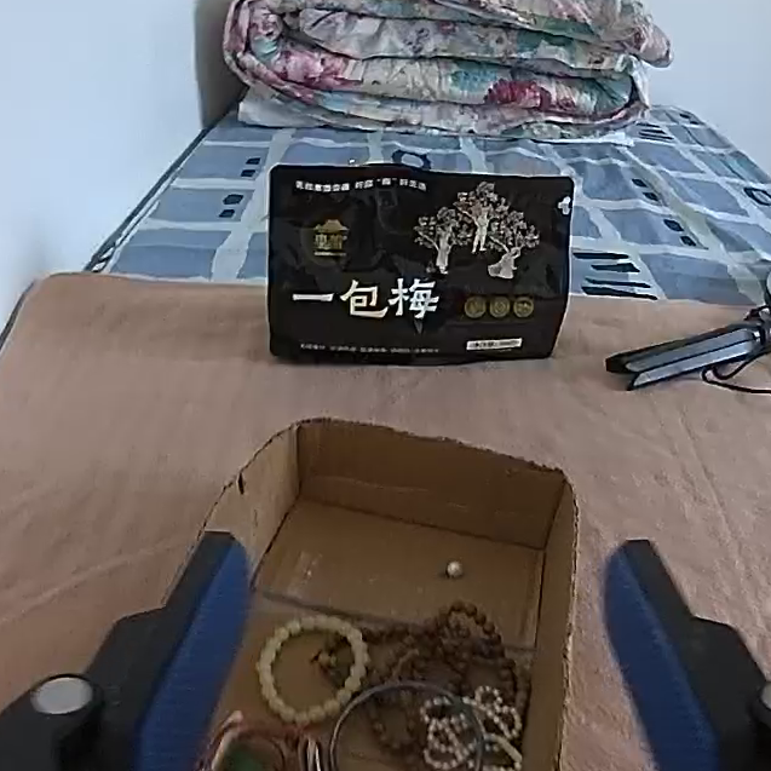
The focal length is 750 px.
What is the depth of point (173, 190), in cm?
92.0
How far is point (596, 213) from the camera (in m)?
0.95
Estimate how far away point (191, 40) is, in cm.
104.9
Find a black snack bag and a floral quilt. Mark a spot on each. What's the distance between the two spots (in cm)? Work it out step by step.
Black snack bag: at (387, 260), depth ≈ 55.3 cm
Floral quilt: at (448, 36), depth ≈ 112.2 cm
Difference across the image ≈ 45.2 cm
Depth difference = 112.2 - 55.3 = 56.9 cm
Straight-line distance = √(difference across the image² + depth difference²) = √(45.2² + 56.9²) = 72.7 cm
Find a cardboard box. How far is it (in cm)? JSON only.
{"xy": [354, 517], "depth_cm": 43.4}
